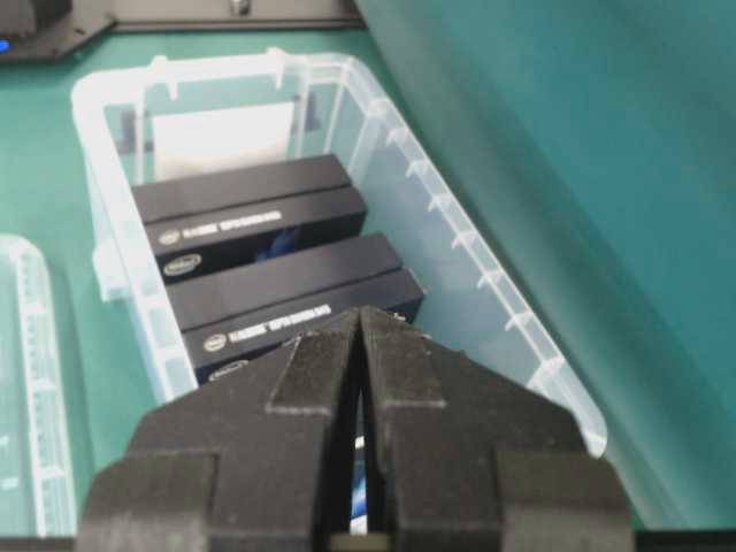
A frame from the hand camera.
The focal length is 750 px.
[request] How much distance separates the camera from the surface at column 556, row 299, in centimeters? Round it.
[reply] 63 cm
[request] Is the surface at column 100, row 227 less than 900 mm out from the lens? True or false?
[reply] true
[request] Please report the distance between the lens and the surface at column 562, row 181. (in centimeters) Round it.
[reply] 59 cm
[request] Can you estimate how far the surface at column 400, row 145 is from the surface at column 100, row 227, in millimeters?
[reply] 197 mm
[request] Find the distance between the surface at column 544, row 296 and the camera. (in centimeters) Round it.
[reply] 64 cm
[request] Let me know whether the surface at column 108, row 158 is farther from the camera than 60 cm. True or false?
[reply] false
